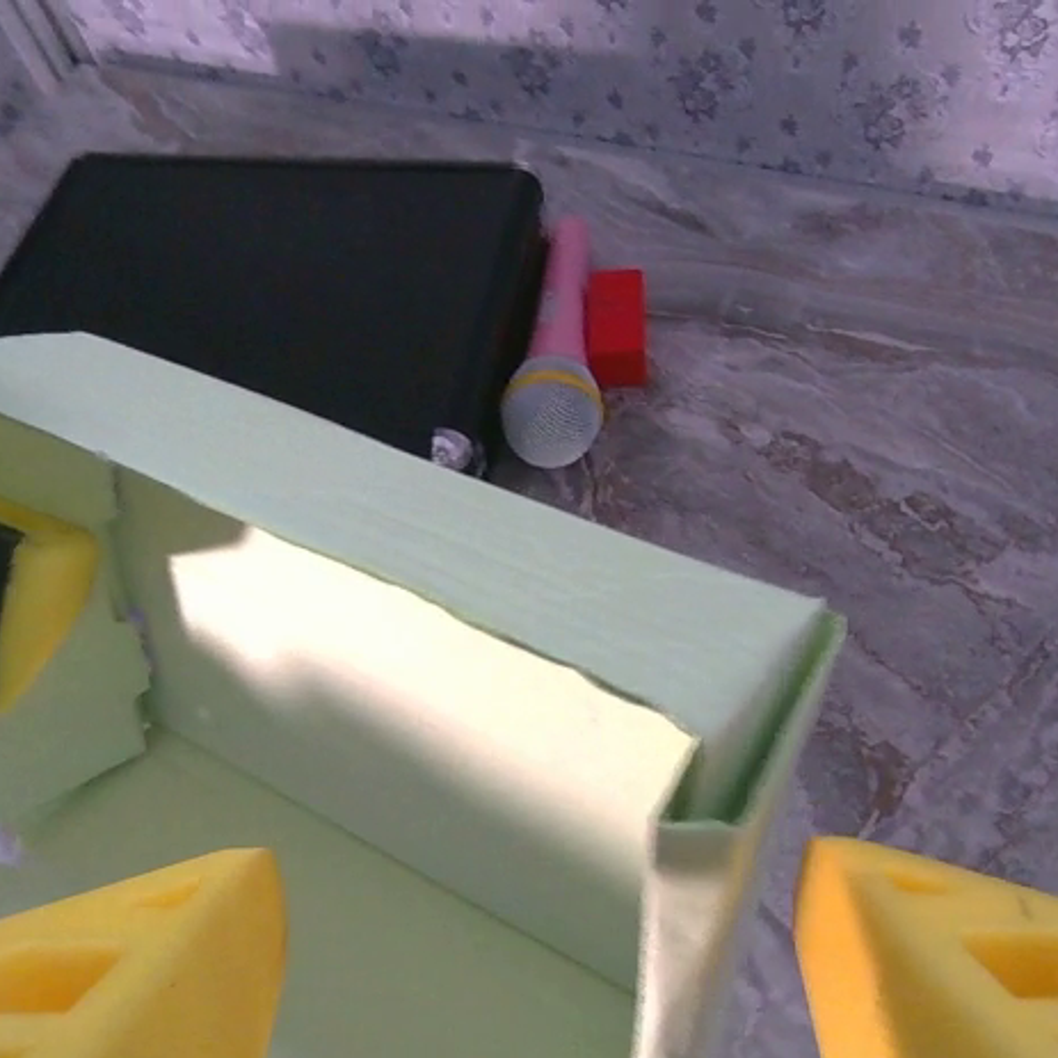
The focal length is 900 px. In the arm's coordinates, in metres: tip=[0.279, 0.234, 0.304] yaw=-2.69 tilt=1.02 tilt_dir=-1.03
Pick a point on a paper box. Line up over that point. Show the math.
Paper box: pixel (506, 725)
Going straight down, the gripper lands at: (609, 996)
Offset right in the picture ≈ -0.013 m
Offset up in the picture ≈ 0.040 m
Picture right, in the arm's axes = (cos(yaw), sin(yaw)) = (cos(-2.69), sin(-2.69)) = (-0.900, -0.436)
Picture up, in the arm's axes = (-sin(yaw), cos(yaw)) = (0.436, -0.900)
Move = offset right * picture right + offset up * picture up = -0.013 * (-0.900, -0.436) + 0.040 * (0.436, -0.900) = (0.029, -0.030) m
Target = tip + move = (0.279, 0.234) + (0.029, -0.030) = (0.308, 0.204) m
Length of the move = sqrt(0.029^2 + (-0.030)^2) = 0.042 m
Lined up to begin with (within 0.02 m)? 0.042 >= 0.02, so no
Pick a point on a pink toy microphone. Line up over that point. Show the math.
Pink toy microphone: pixel (551, 401)
Going straight down, the gripper lands at: (609, 996)
Offset right in the picture ≈ -0.021 m
Offset up in the picture ≈ 0.271 m
Picture right, in the arm's axes = (cos(yaw), sin(yaw)) = (cos(-2.69), sin(-2.69)) = (-0.900, -0.436)
Picture up, in the arm's axes = (-sin(yaw), cos(yaw)) = (0.436, -0.900)
Move = offset right * picture right + offset up * picture up = -0.021 * (-0.900, -0.436) + 0.271 * (0.436, -0.900) = (0.137, -0.235) m
Target = tip + move = (0.279, 0.234) + (0.137, -0.235) = (0.416, -0.001) m
Length of the move = sqrt(0.137^2 + (-0.235)^2) = 0.272 m
Lined up to begin with (within 0.02 m)? 0.272 >= 0.02, so no
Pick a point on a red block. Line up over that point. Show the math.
Red block: pixel (615, 291)
Going straight down, the gripper lands at: (609, 996)
Offset right in the picture ≈ 0.014 m
Offset up in the picture ≈ 0.360 m
Picture right, in the arm's axes = (cos(yaw), sin(yaw)) = (cos(-2.69), sin(-2.69)) = (-0.900, -0.436)
Picture up, in the arm's axes = (-sin(yaw), cos(yaw)) = (0.436, -0.900)
Move = offset right * picture right + offset up * picture up = 0.014 * (-0.900, -0.436) + 0.360 * (0.436, -0.900) = (0.144, -0.330) m
Target = tip + move = (0.279, 0.234) + (0.144, -0.330) = (0.423, -0.096) m
Length of the move = sqrt(0.144^2 + (-0.330)^2) = 0.360 m
Lined up to begin with (within 0.02 m)? 0.360 >= 0.02, so no
